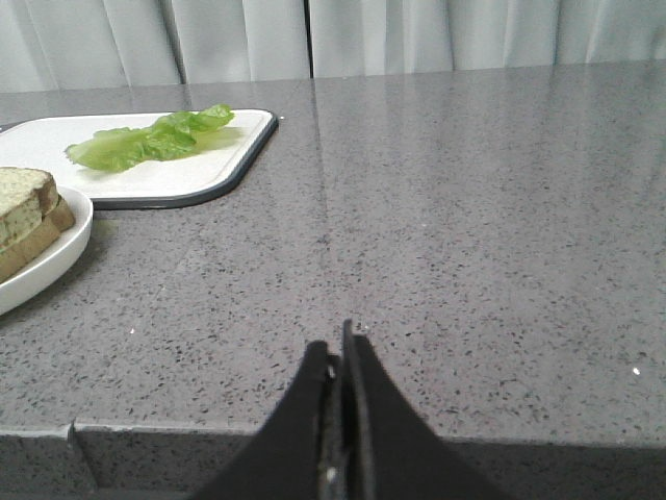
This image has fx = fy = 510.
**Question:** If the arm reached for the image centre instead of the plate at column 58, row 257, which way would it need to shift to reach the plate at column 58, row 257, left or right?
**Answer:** Left

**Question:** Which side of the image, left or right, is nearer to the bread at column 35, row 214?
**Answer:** Left

